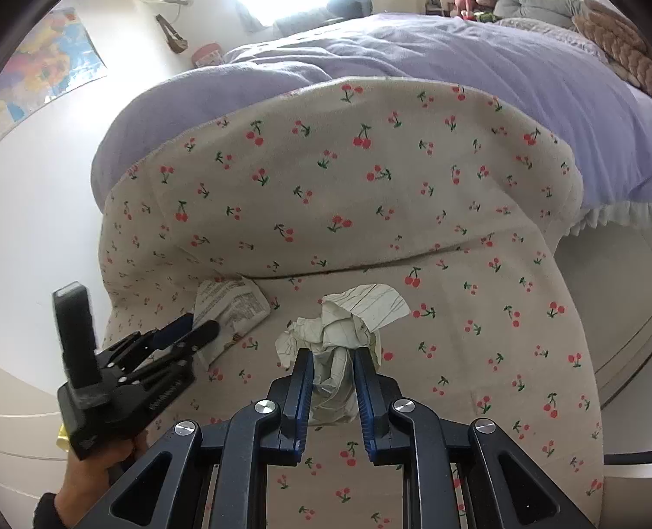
Tell me the distance from the viewpoint to the spot at x=502, y=405. No need to be exact.
Answer: About 13 centimeters
Not the pixel distance, the real one: how far is the spot at x=163, y=277 from the spot at x=519, y=234? No need to be exact.
Answer: About 38 centimeters
Could you estimate how far the spot at x=163, y=277 is from the camera? No need to be exact.
Answer: About 27 centimeters
what depth is the spot at x=384, y=492 at
No need to be exact.
Answer: About 13 centimeters
Guess how far the spot at x=369, y=98 is from the lens. No need to be exact.
Answer: About 16 centimeters
Need depth of the spot at x=466, y=326 from the camera. No need to be exact.
Answer: About 18 centimeters
Camera-wise, the spot at x=519, y=234 or the spot at x=408, y=97, which is closer?
Answer: The spot at x=408, y=97
